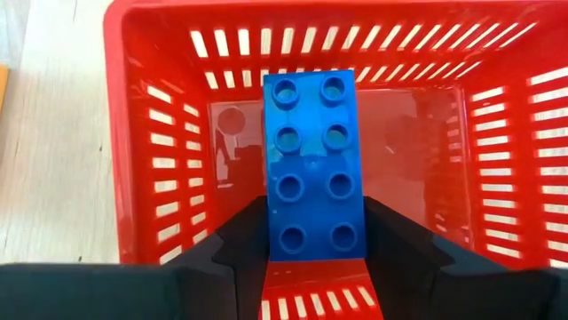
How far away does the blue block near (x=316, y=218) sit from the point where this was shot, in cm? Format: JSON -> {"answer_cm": 9.5}
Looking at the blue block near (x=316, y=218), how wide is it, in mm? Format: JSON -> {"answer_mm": 31}
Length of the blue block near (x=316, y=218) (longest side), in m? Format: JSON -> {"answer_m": 0.063}
